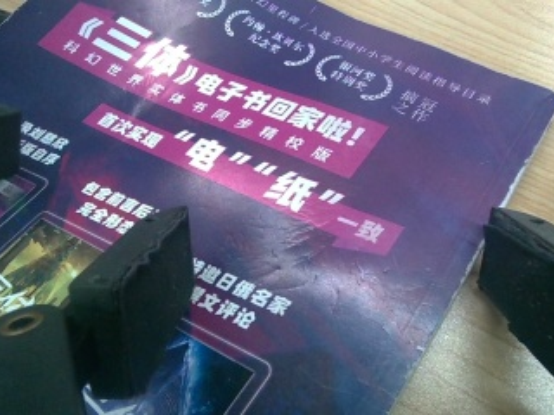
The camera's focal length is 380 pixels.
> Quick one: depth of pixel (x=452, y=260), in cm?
About 9.5 cm.
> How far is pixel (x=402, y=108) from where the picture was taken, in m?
About 0.122 m.
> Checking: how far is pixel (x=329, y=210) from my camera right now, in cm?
About 10.8 cm.
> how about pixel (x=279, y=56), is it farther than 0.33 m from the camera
No.
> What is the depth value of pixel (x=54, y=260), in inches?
About 4.5 in.
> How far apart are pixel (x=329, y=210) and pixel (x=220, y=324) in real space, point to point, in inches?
About 1.7 in.
